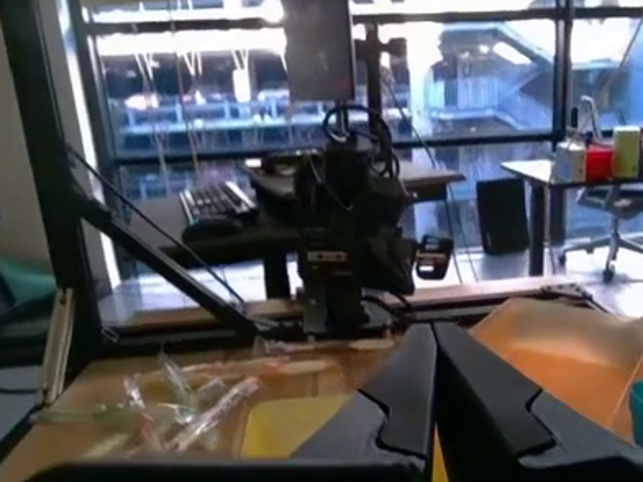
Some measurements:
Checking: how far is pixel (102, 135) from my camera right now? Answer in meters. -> Roughly 3.63 m.
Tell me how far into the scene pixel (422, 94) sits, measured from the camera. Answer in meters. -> Approximately 3.67 m.
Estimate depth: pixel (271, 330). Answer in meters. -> Roughly 0.76 m from the viewpoint.
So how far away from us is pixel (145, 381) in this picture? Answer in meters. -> Depth: 0.68 m.
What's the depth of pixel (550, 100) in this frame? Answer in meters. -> 3.58 m.
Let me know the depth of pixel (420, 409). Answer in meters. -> Somewhere near 0.07 m.
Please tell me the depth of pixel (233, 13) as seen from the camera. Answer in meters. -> Roughly 3.45 m from the viewpoint.
